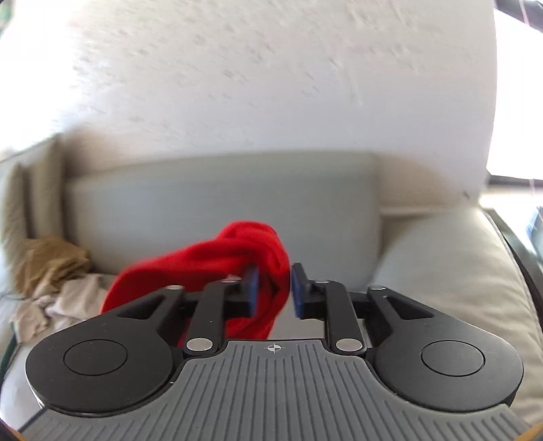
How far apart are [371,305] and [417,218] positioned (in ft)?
1.64

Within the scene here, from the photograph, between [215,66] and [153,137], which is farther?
[153,137]

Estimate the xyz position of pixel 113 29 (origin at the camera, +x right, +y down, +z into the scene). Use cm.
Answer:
(-43.8, -49.6, 42.2)

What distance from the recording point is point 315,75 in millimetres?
458

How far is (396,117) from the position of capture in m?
0.47

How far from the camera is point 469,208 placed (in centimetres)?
44.3

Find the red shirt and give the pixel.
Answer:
[237,251]

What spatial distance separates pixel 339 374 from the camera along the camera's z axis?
0.155ft

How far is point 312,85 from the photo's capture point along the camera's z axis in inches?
18.54

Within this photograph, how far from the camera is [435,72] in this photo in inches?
15.46

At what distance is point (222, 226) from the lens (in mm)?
517

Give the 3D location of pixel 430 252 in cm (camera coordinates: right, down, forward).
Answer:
(28.0, 6.7, 40.4)

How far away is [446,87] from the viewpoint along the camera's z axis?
15.87 inches

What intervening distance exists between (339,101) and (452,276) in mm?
402

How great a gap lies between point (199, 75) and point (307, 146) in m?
0.30

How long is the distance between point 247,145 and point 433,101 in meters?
0.44

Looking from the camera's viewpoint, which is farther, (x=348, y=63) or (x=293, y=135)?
(x=293, y=135)

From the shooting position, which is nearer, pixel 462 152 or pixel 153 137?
pixel 462 152
